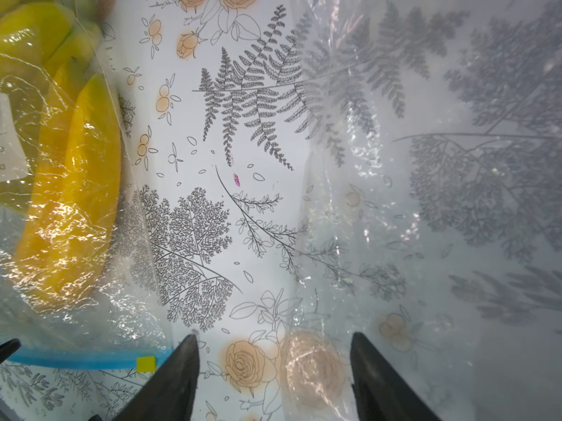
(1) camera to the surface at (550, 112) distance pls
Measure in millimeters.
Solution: 111
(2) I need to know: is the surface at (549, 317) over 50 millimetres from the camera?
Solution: Yes
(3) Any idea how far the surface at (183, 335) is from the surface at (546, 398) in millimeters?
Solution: 191
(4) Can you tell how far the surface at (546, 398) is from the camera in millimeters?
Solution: 105
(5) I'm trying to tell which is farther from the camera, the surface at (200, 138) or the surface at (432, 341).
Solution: surface at (200, 138)
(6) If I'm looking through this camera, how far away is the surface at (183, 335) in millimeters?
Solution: 162
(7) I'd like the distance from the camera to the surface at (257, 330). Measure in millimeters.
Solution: 146
